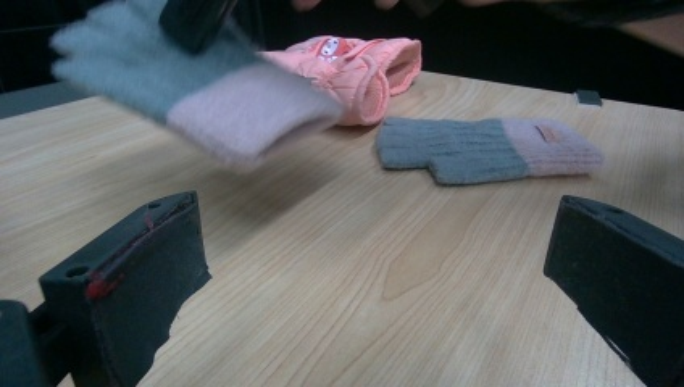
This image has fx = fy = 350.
**How far do you reckon the point at (621, 307) is from the point at (262, 197), in cm? Just the number.**
20.4

**Depth of the point at (621, 307) from the viewer, in cm? Just the number.**
7.0

**I want to know how far the point at (299, 99) is from the camera. (Unit: cm) Just the number.**
19.7

**Which one is farther, camera-wise: the point at (262, 197) or the point at (521, 363)?**
point at (262, 197)

**in the picture how much farther away the point at (257, 123) is than the point at (76, 332)
(Unit: cm) Just the number.**
12.1

**The point at (652, 150): less than 10 centimeters from camera?**
No.

**What distance is there between the point at (76, 332) and the point at (521, 363), in cm? Just the number.**
14.5

**For the log: distance between the point at (299, 99) and the point at (652, 150), in cm? Just the number.**
28.8

